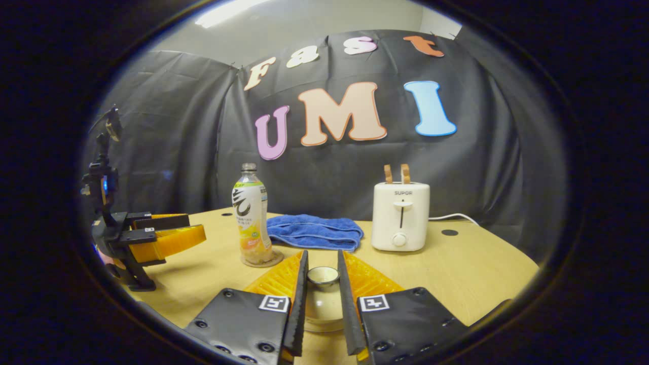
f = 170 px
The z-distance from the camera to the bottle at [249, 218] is 263 mm.
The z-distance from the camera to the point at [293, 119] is 775 mm.
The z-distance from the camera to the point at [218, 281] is 194 mm.
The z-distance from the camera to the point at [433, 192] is 529 mm.
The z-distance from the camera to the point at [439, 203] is 517 mm.
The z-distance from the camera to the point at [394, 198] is 326 mm.
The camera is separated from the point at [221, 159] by 997 mm.
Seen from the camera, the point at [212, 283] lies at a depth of 184 mm.
